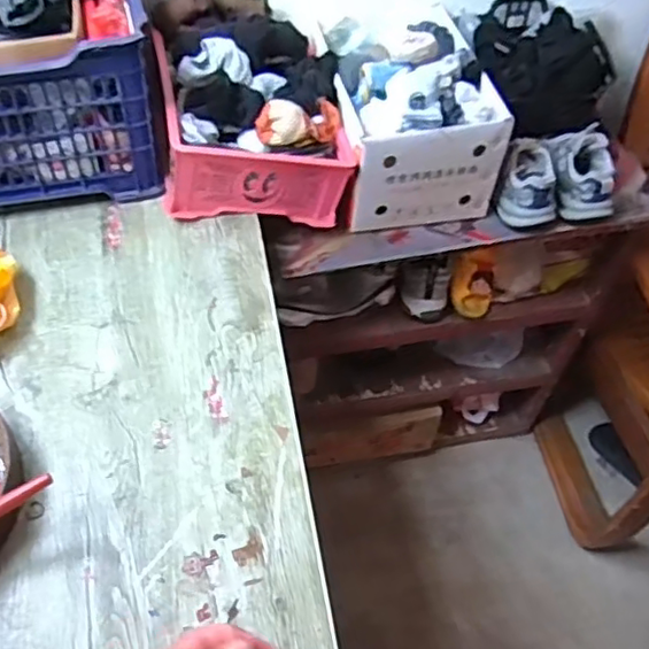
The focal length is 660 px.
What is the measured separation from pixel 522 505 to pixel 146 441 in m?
1.050

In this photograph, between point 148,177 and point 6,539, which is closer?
point 6,539

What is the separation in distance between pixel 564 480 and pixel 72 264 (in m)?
1.210

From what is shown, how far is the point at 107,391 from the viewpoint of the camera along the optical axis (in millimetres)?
787

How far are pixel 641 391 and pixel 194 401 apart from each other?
0.949 meters

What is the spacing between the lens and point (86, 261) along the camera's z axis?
3.037 feet

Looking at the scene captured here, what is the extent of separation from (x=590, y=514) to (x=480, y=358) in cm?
44.6

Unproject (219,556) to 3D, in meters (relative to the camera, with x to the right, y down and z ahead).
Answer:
(-0.108, 0.240, 0.650)

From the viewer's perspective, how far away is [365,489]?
1.521 m

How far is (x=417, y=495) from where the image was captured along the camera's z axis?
60.89 inches

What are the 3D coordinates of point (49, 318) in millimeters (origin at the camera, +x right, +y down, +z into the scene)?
(-358, -5, 850)

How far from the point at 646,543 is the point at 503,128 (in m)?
0.982

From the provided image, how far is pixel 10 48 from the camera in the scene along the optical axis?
85.9 centimetres

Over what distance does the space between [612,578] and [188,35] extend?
1.322 m

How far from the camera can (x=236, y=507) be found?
0.690 metres

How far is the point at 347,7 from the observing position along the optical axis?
45.75 inches

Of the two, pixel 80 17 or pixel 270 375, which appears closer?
pixel 270 375

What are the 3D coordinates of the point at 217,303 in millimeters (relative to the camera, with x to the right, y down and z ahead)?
(-145, -23, 896)

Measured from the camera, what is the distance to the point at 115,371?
807 millimetres

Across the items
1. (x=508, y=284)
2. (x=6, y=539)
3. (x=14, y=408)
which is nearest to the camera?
(x=6, y=539)

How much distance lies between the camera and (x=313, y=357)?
4.540ft

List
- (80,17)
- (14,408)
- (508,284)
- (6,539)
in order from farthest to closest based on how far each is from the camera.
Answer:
(508,284), (80,17), (14,408), (6,539)

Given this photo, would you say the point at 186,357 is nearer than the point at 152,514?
No
